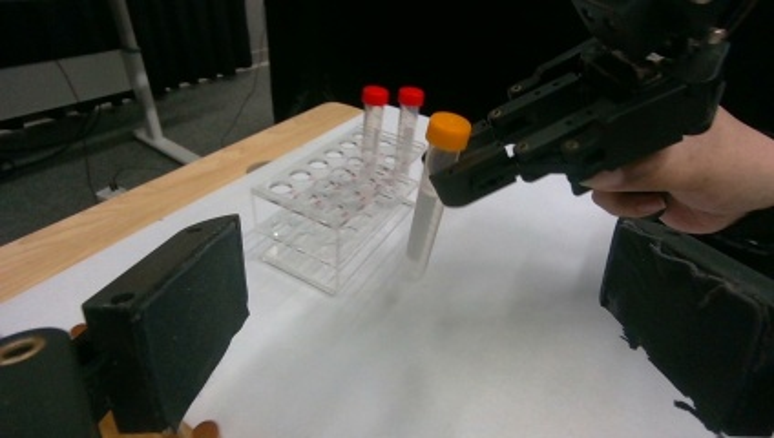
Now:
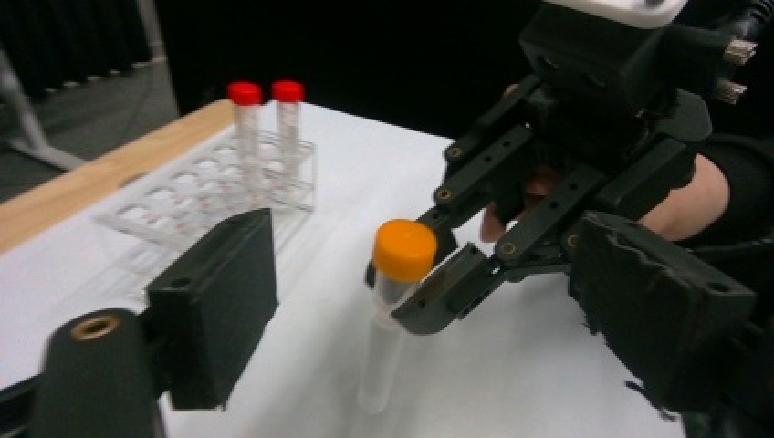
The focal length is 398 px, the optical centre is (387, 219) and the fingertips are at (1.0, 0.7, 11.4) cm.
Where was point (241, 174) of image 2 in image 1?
[362, 166]
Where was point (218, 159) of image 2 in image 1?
[343, 151]
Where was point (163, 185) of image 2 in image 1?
[301, 168]
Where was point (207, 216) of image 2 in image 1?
[336, 196]
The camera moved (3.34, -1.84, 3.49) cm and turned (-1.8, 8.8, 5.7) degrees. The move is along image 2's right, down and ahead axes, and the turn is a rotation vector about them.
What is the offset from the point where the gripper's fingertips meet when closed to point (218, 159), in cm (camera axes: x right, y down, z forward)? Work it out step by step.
Match in image 1: (343, 151)
Lens distortion: small
Without the rotation = (343, 151) rotated by (1.8, -8.8, -5.7) degrees = (272, 144)
Shift in x = 272 - 218 = 54 px
Pixels from centre = 272 - 387 = -115 px
Depth = (focal length × move right - pixels from centre × move ahead) / shift = (398 × 3.34 - (-115) × 3.49) / 54 = (1329.32 - (-401.35)) / 54 = 1730.67 / 54 = 32.0 cm
Right of the camera = (x - centre x) × depth / focal length = (218 - 387) × 32.0 / 398 = -13.6 cm
Down from the camera = (y - centre y) × depth / focal length = (159 - 219) × 32.0 / 398 = -4.8 cm
Offset = (right, down, depth) - fingertips = (-13.6, -4.8, 32.0) - (1.0, 0.7, 11.4) = (-14.6, -5.5, 20.6) cm
Would closing now pinch that exact spot? no
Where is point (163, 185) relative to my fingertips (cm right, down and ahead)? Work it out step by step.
Match in image 1: (301, 168)
Lens distortion: small
Without the rotation = (301, 168) rotated by (1.8, -8.8, -5.7) degrees = (228, 165)
Shift in x = 228 - 163 = 65 px
Pixels from centre = 228 - 387 = -159 px
Depth = (focal length × move right - pixels from centre × move ahead) / shift = (398 × 3.34 - (-159) × 3.49) / 65 = (1329.32 - (-554.91)) / 65 = 1884.23 / 65 = 29.0 cm
Right of the camera = (x - centre x) × depth / focal length = (163 - 387) × 29.0 / 398 = -16.3 cm
Down from the camera = (y - centre y) × depth / focal length = (185 - 219) × 29.0 / 398 = -2.5 cm
Offset = (right, down, depth) - fingertips = (-16.3, -2.5, 29.0) - (1.0, 0.7, 11.4) = (-17.3, -3.2, 17.6) cm
Would closing now pinch that exact spot? no
